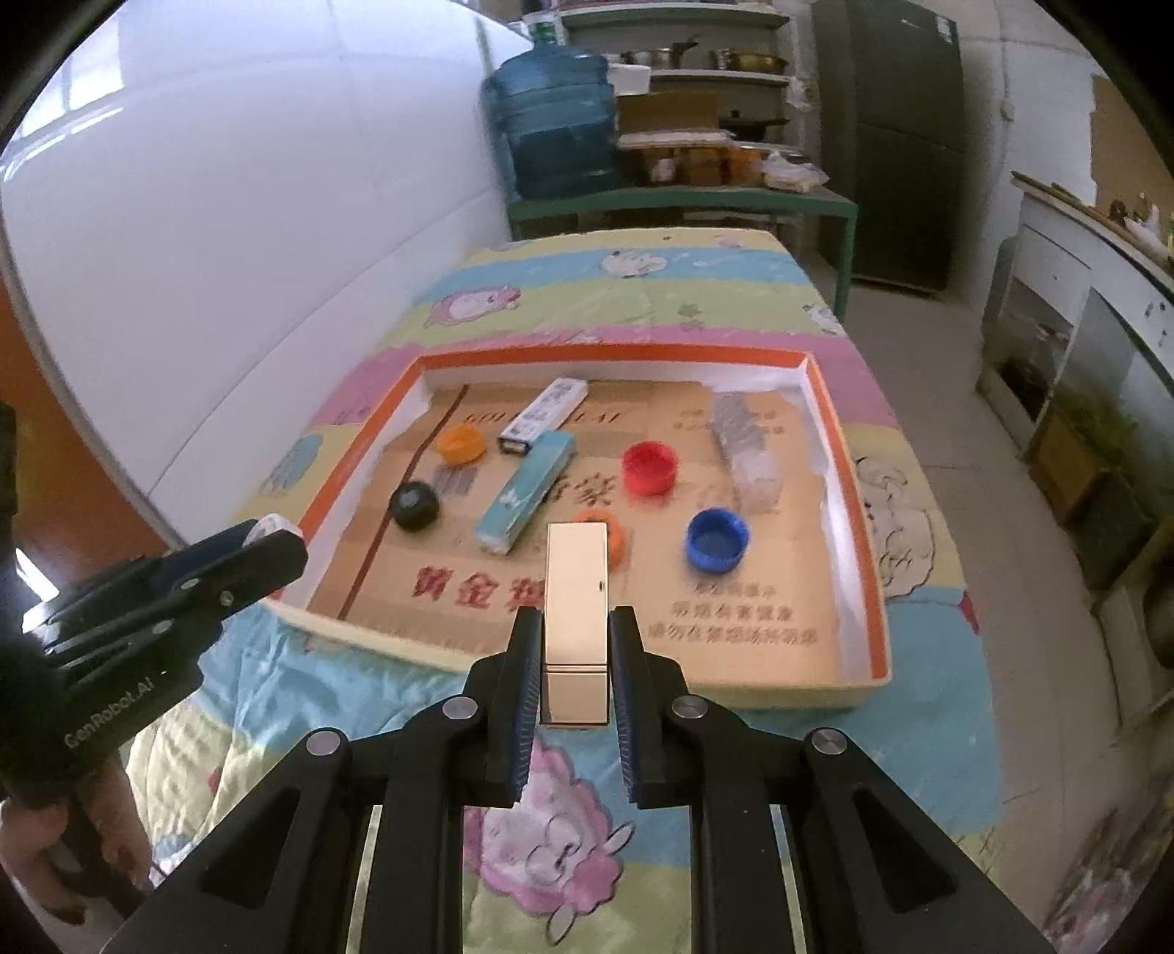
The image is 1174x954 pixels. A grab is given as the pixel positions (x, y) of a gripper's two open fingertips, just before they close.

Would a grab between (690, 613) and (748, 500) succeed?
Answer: No

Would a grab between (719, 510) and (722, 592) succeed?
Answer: Yes

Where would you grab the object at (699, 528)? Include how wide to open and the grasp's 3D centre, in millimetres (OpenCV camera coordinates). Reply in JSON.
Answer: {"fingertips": [[663, 541], [767, 558]], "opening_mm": 53, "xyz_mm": [66, 23, 214]}

